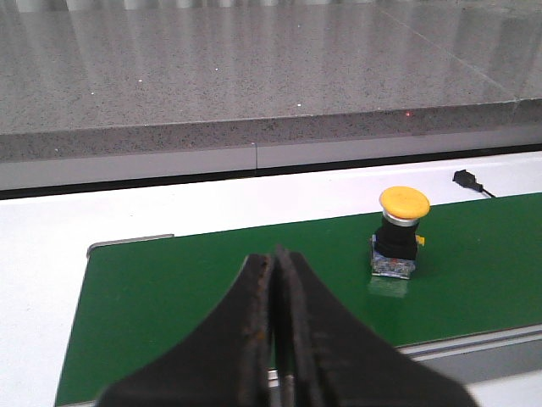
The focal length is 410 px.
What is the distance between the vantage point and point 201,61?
0.72 m

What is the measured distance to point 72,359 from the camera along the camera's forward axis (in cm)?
29.4

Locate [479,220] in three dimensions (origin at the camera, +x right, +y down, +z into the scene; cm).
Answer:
(20.8, 3.6, 41.8)

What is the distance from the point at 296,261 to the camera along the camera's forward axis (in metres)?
0.11

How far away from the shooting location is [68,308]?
1.366ft

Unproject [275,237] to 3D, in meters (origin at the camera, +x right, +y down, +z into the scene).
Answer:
(0.004, 0.051, 0.401)

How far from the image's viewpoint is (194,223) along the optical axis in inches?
20.60

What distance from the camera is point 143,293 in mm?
344

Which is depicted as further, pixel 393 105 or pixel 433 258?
pixel 393 105

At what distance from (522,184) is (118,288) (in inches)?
21.46

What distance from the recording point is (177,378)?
0.193ft

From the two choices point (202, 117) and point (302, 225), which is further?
point (202, 117)

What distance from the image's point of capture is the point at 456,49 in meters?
0.77

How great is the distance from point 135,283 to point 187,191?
0.24 m

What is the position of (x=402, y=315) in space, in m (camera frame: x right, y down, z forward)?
(0.102, 0.102, 0.325)

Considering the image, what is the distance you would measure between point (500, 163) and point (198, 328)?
26.21 inches

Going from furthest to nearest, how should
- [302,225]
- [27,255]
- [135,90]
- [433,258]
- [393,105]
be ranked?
[135,90] → [393,105] → [27,255] → [302,225] → [433,258]

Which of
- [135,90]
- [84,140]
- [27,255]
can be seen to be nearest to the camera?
[27,255]

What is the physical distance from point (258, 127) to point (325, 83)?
0.16m

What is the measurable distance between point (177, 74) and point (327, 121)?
26.9 cm

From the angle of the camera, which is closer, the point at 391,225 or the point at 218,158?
the point at 391,225

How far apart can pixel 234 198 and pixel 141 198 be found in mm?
125

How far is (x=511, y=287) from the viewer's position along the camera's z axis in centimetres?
34.7
